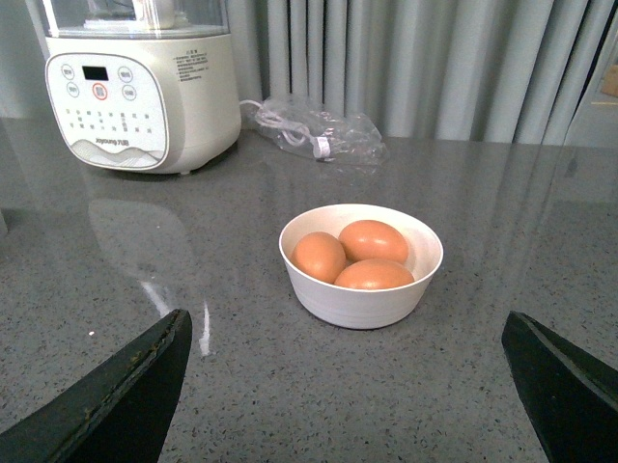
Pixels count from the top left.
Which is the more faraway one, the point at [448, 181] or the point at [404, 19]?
the point at [404, 19]
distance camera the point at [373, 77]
65.3cm
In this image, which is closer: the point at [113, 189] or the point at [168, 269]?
the point at [168, 269]
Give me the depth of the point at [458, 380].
23.3cm
